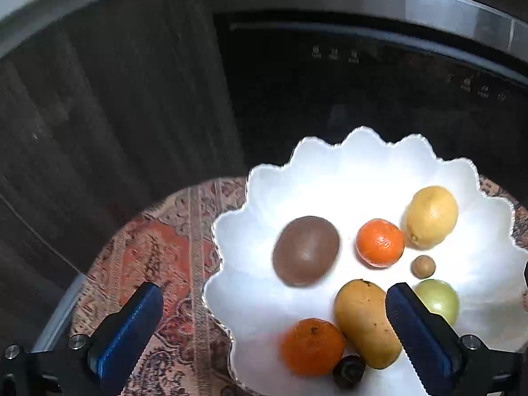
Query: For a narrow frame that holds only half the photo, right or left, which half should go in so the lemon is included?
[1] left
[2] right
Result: 2
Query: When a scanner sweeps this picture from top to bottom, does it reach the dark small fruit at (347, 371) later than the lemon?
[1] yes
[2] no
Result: 1
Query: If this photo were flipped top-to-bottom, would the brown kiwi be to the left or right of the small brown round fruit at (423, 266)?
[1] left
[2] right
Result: 1
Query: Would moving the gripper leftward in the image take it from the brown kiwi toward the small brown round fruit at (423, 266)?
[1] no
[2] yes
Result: 1
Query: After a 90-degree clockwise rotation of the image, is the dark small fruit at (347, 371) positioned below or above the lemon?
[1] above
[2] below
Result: 1
